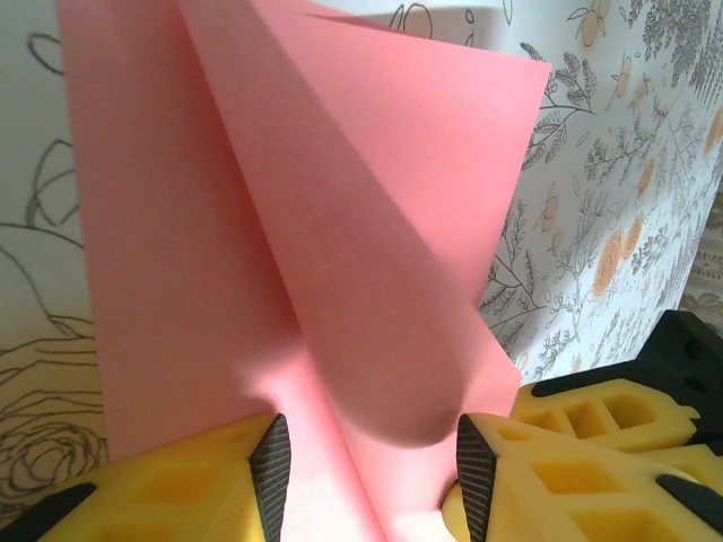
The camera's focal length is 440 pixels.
(1) Straight-line distance, gripper fingertips to the paper near <305, 285>? Measure in mm.
Solution: 36 millimetres
